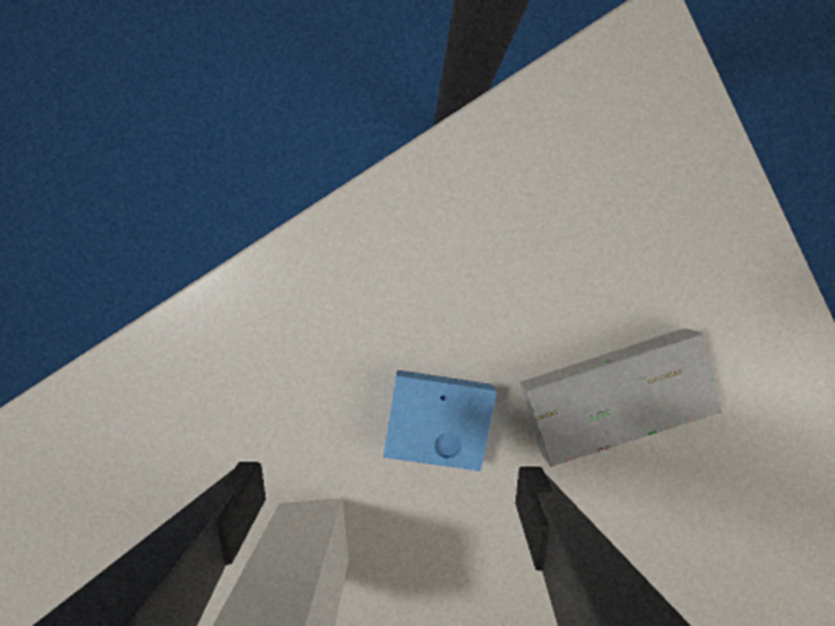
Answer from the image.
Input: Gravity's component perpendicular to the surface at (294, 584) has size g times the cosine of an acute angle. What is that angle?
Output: 90°
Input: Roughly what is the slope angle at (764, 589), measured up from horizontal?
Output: 0°
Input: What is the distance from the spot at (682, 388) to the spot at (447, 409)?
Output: 6 inches
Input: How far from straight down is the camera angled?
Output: 8°
